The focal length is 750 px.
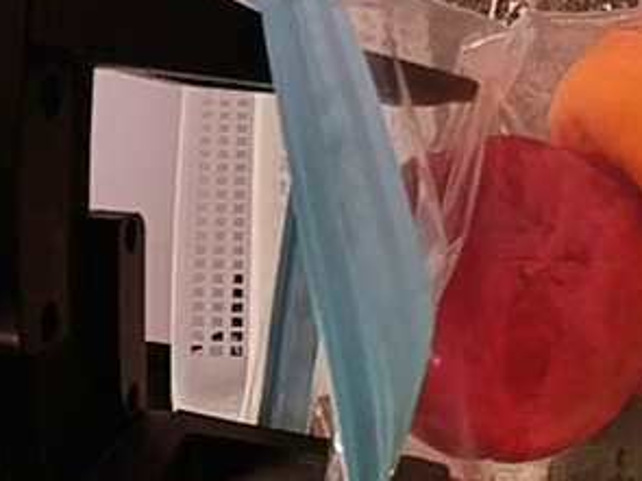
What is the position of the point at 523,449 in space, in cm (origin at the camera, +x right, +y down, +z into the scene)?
(3.6, 3.9, 12.9)

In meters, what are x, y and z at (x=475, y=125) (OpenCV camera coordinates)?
(0.027, -0.020, 0.125)

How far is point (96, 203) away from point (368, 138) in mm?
733

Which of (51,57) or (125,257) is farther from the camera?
(125,257)

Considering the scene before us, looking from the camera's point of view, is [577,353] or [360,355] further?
[577,353]

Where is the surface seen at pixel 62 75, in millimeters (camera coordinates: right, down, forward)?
(-44, -27, 120)

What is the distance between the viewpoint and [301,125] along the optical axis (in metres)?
0.096

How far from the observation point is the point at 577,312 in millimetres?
124

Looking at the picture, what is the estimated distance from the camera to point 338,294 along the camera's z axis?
83 mm

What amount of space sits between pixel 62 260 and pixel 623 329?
10.0 centimetres

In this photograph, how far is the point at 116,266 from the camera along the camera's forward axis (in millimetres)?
161

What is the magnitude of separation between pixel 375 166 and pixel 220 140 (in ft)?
1.573

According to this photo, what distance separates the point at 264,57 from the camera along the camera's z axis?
0.399ft

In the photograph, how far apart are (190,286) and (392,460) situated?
0.468 meters

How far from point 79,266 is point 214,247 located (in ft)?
1.282

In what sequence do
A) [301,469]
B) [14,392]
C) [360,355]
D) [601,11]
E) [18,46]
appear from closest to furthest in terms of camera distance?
1. [360,355]
2. [18,46]
3. [14,392]
4. [301,469]
5. [601,11]

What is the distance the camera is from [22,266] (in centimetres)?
11.4

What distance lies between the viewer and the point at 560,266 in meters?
0.124

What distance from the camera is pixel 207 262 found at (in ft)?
1.774

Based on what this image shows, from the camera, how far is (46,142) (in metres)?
0.118

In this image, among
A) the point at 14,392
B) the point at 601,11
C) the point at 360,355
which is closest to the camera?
the point at 360,355

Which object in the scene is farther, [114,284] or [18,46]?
[114,284]

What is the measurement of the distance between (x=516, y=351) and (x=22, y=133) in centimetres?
8.9
